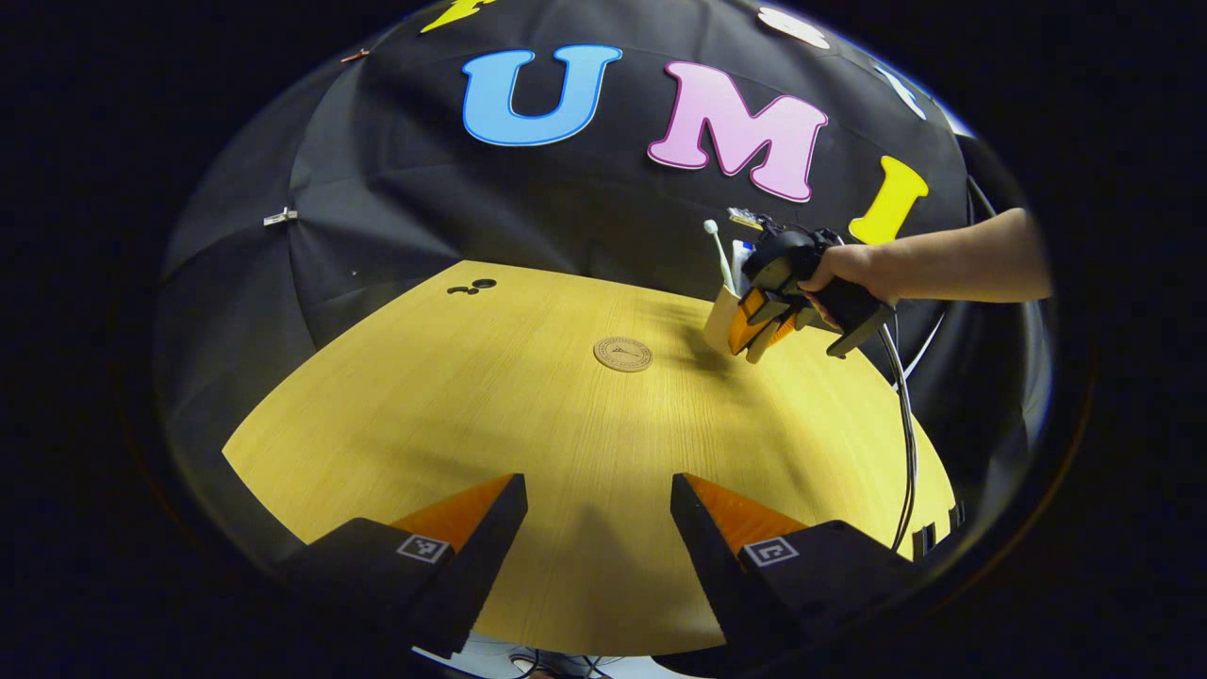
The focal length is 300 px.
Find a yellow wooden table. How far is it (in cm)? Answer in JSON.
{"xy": [529, 415], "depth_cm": 31.5}
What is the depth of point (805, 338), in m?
0.635
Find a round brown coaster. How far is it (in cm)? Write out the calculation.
Location: (622, 356)
Edge pixels: (594, 354), (653, 354)
Size in pixels = 653 - 594 = 59 px
Actual size ≈ 9.1 cm
Depth = focal length × actual size / size in pixels = 300 × 9.1 / 59 = 46.3 cm
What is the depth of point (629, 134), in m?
0.435
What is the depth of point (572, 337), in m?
0.472
